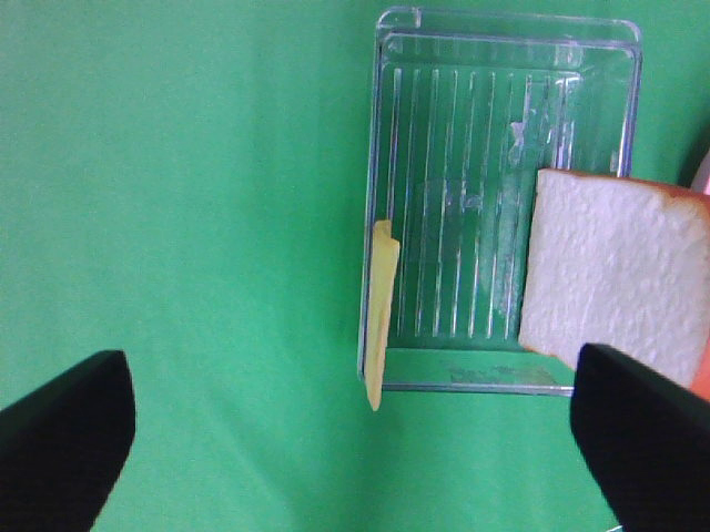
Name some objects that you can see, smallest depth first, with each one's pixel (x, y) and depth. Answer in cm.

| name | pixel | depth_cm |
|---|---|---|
| white bread slice | [622, 264] | 25.1 |
| white bread slice | [385, 249] | 25.1 |
| pink object | [700, 183] | 31.2 |
| clear plastic tray | [468, 106] | 32.2 |

